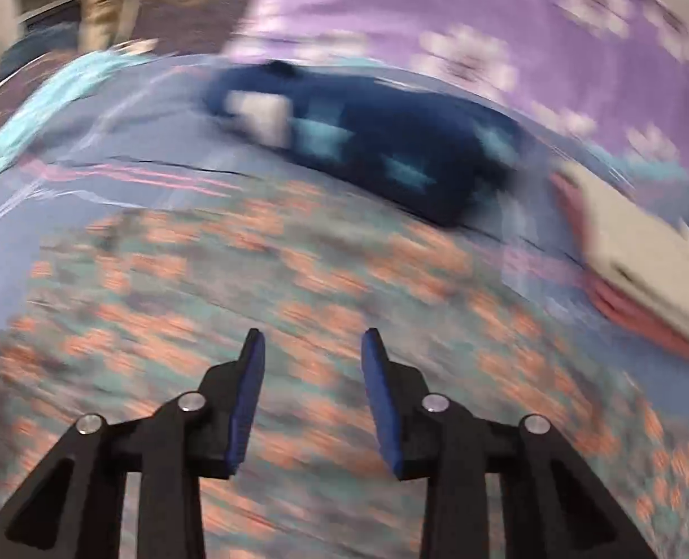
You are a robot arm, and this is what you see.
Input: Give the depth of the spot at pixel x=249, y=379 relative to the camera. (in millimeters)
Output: Approximately 92 mm.
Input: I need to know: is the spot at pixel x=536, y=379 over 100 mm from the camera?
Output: Yep.
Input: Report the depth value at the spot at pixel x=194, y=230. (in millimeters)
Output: Approximately 252 mm.
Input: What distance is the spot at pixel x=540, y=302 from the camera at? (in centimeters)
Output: Approximately 23.9 cm.
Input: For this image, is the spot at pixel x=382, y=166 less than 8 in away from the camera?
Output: Nope.
